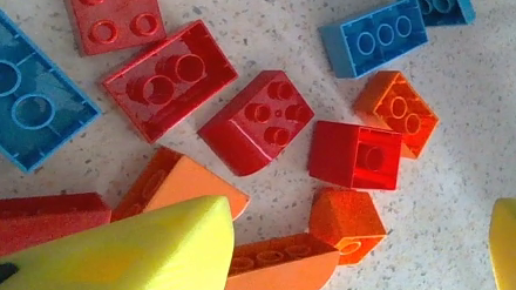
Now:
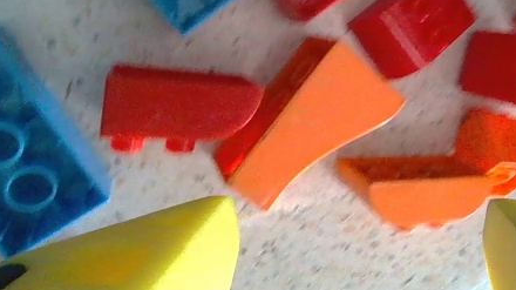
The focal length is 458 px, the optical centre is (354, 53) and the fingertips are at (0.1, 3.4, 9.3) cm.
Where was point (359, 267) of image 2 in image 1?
out of view
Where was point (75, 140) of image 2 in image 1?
out of view
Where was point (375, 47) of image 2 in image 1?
[225, 149]
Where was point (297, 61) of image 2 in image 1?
[148, 174]
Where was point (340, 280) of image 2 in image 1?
out of view
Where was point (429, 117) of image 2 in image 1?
[284, 202]
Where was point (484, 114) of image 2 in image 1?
[333, 192]
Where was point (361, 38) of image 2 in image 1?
[211, 142]
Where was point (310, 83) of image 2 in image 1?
[160, 195]
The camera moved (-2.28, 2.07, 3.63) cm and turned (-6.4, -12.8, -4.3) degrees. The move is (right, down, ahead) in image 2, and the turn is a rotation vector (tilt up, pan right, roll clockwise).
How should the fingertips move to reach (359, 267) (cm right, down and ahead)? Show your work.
In image 1: out of view, so can't triangulate
Depth by eye ≈ 21.3 cm
Right of the camera = (x - centre x) · depth / focal length = (359 - 354) · 21.3 / 458 = 0.2 cm
Down from the camera = (y - centre y) · depth / focal length = (267 - 53) · 21.3 / 458 = 10.0 cm
From the fingertips = (right, down, depth) - fingertips = (0.2, 10.0, 21.3) - (0.1, 3.4, 9.3) = (0.1, 6.6, 12.0) cm
Between the fingers? no
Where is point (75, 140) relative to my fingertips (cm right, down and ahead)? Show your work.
In image 1: out of view, so can't triangulate
Depth by eye ≈ 14.9 cm
Right of the camera = (x - centre x) · depth / focal length = (75 - 354) · 14.9 / 458 = -9.1 cm
Down from the camera = (y - centre y) · depth / focal length = (140 - 53) · 14.9 / 458 = 2.8 cm
From the fingertips = (right, down, depth) - fingertips = (-9.1, 2.8, 14.9) - (0.1, 3.4, 9.3) = (-9.2, -0.6, 5.6) cm
Between the fingers? no
